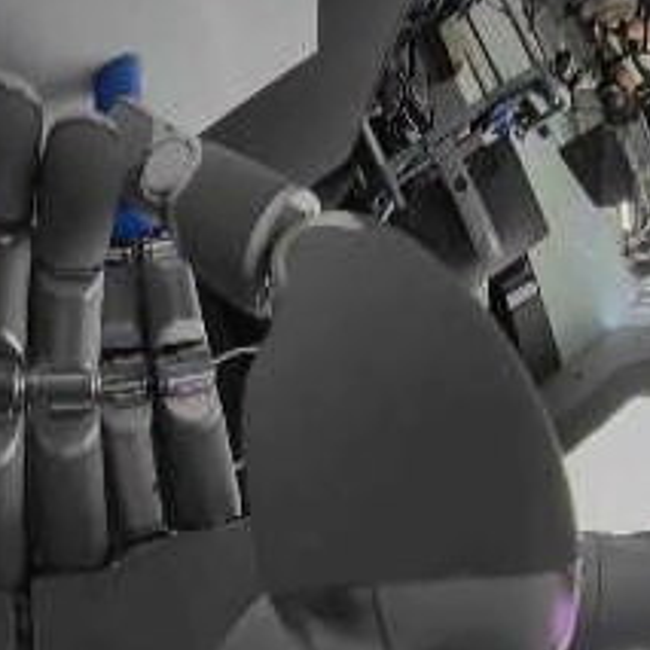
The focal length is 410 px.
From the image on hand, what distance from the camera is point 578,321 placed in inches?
121.13

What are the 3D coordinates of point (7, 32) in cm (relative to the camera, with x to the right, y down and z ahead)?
(-7.8, -6.0, 7.1)

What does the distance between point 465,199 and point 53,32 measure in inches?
47.71

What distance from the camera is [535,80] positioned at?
1.09m

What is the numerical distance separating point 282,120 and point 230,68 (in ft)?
0.41

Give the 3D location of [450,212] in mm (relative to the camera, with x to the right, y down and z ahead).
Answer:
(392, -270, 1234)

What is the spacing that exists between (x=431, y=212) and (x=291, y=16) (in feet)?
3.78

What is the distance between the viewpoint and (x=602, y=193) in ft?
8.35

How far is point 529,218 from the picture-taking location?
1.20 meters

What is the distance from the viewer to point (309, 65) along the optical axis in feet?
0.77

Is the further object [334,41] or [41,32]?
[334,41]

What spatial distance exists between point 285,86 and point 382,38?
0.09m

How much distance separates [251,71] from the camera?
0.19 metres

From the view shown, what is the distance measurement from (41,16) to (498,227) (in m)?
1.30

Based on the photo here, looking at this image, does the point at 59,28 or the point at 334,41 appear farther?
the point at 334,41

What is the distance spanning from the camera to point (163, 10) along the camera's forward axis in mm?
108

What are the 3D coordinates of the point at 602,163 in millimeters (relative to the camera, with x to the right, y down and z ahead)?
(1957, -828, 2459)

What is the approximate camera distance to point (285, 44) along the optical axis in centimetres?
18.4

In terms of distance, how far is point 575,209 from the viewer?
9.501 feet

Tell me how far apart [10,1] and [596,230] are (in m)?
3.64
